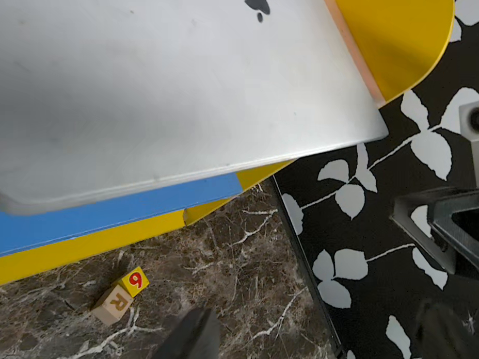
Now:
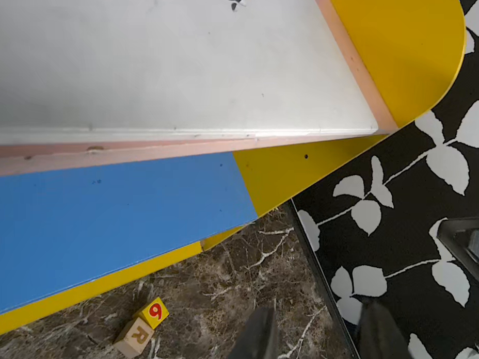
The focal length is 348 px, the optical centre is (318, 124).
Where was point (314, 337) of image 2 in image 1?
[295, 316]
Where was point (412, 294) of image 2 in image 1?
[392, 277]
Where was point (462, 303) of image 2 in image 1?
[441, 285]
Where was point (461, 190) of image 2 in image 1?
[443, 175]
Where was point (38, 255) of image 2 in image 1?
hidden
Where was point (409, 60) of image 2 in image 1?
[398, 34]
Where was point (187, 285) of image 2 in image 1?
[168, 258]
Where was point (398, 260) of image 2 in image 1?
[380, 243]
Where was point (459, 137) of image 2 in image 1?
[443, 123]
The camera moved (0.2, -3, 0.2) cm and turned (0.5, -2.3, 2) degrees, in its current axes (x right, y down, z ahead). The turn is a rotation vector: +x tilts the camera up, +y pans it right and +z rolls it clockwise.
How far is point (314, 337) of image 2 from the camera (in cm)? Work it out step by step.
Same point in image 1: (295, 316)
Lens distortion: small, but non-square pixels can throw off triangulation
Depth ≈ 70.8 cm
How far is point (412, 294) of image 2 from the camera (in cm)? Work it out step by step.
Same point in image 1: (392, 277)
Lens distortion: small, but non-square pixels can throw off triangulation
Depth ≈ 78.4 cm
